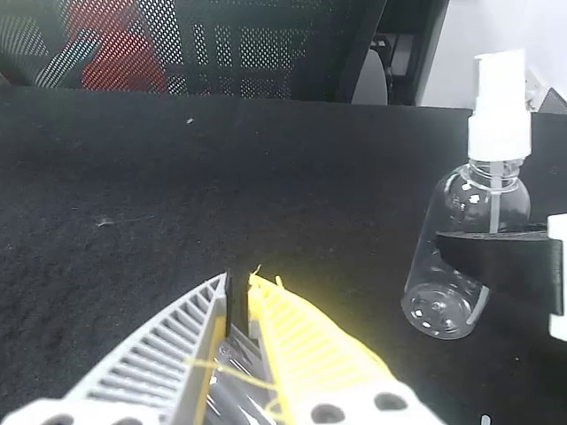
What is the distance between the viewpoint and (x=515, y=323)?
23.4 cm

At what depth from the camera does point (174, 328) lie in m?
0.100

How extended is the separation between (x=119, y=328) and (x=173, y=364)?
16.9cm

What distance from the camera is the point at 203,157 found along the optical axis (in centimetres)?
36.4

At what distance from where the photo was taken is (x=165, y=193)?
327mm

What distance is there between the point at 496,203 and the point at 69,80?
0.670 metres

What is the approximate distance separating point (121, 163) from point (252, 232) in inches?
5.83

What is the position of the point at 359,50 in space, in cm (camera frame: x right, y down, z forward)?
(11.0, -20.2, 52.4)

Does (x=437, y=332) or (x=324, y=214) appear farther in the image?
(x=324, y=214)

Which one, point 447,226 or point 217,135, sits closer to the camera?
point 447,226

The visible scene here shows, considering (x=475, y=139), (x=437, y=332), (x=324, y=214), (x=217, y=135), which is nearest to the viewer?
(x=475, y=139)

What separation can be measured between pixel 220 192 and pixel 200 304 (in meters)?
0.219

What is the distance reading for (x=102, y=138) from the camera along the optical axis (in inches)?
15.34

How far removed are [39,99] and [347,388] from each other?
48.6 cm

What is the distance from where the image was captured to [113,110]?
429mm

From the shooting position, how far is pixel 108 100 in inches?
17.51

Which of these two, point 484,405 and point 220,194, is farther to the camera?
point 220,194

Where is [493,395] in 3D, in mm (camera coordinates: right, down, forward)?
(110, 95, 204)

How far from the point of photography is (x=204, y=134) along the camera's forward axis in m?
0.392

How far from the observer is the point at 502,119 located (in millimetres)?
164

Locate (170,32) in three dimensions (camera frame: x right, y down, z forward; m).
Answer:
(-0.150, -0.252, 0.582)

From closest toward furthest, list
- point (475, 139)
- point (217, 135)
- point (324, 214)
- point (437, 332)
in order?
point (475, 139), point (437, 332), point (324, 214), point (217, 135)

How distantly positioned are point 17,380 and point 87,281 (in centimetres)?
6.8
